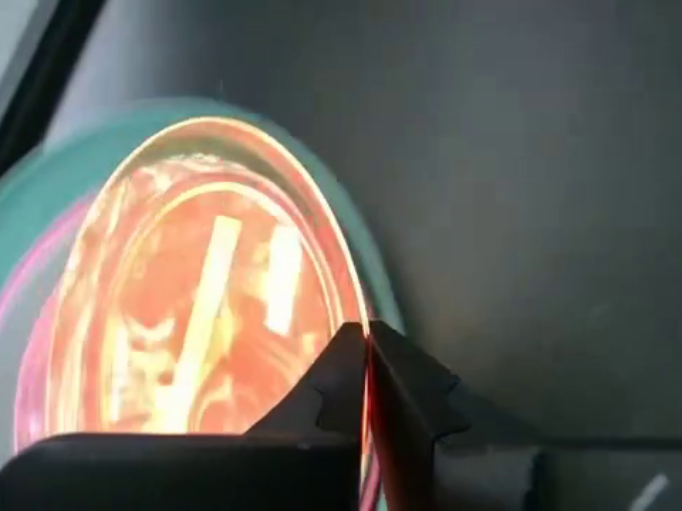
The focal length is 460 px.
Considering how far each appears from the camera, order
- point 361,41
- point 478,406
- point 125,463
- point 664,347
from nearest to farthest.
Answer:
point 125,463 < point 478,406 < point 664,347 < point 361,41

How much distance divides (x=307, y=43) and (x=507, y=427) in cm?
23.8

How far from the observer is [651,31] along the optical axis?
19.9 centimetres

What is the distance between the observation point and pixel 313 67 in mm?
245

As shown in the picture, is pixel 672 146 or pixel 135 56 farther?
pixel 135 56

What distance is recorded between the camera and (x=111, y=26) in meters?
0.303

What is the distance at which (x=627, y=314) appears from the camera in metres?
0.175

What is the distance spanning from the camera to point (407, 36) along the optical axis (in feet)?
0.765

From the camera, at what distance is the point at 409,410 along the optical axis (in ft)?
0.226

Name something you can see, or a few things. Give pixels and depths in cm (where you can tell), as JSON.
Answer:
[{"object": "pink plate", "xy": [9, 355], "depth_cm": 23.4}, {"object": "translucent orange plate", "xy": [215, 341]}]

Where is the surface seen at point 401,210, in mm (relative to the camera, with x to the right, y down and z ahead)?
(27, -20, 211)

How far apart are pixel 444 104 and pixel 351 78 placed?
5.1 centimetres

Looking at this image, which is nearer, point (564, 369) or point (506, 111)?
point (564, 369)

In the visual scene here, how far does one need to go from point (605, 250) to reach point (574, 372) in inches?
1.93

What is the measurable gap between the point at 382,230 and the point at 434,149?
44 mm

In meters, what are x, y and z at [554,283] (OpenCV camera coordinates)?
(0.084, 0.011, 0.185)

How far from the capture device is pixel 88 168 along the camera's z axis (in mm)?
243

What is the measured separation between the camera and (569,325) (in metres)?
0.180
